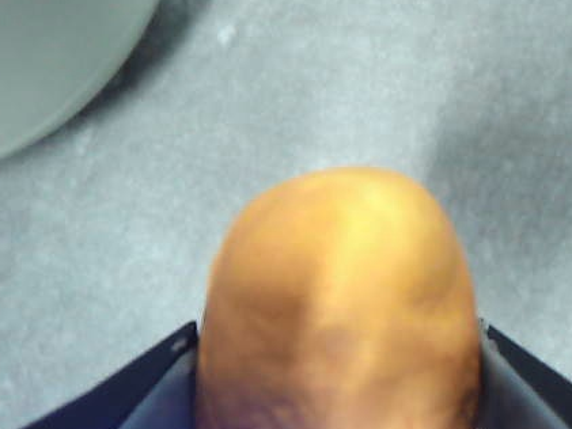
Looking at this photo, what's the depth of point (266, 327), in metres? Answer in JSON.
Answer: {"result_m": 0.101}
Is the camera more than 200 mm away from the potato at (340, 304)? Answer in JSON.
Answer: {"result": false}
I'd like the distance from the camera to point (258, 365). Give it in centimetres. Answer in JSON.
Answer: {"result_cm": 10.1}
